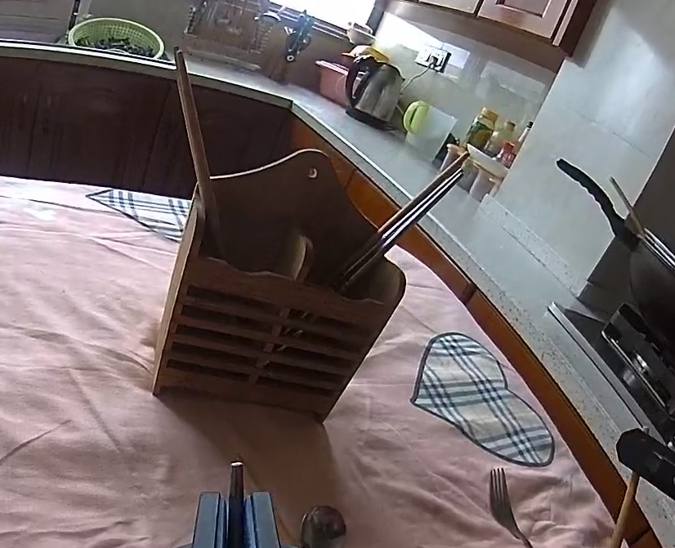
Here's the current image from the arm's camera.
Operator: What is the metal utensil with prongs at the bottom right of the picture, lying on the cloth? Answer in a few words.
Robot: A fork
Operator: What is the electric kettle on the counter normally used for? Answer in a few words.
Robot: Boiling water
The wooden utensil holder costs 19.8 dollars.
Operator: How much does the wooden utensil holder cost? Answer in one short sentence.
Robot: The wooden utensil holder costs 19.8 dollars.
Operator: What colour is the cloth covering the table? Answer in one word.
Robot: Pink
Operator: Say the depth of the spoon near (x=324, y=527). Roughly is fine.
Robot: about 0.3 metres
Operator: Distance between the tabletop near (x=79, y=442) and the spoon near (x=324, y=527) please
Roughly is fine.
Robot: about 0.2 metres
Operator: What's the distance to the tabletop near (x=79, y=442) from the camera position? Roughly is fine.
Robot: about 0.3 metres
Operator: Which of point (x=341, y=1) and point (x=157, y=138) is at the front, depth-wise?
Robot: point (x=157, y=138)
